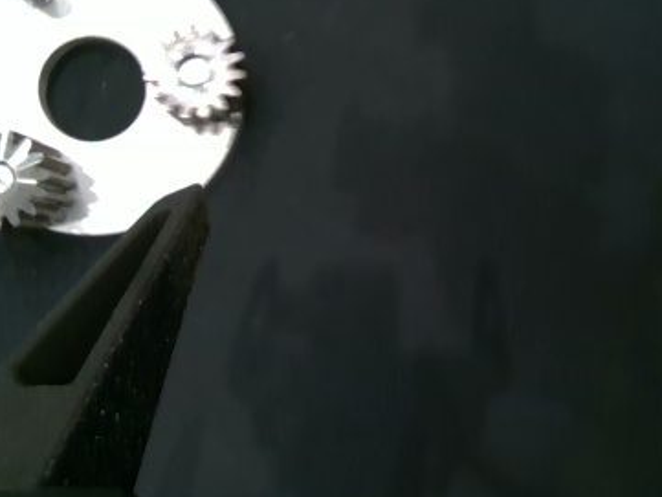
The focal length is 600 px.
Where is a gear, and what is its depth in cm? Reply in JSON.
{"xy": [13, 176], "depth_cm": 24.8}
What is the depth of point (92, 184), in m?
0.276
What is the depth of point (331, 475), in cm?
28.2
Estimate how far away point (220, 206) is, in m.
0.286
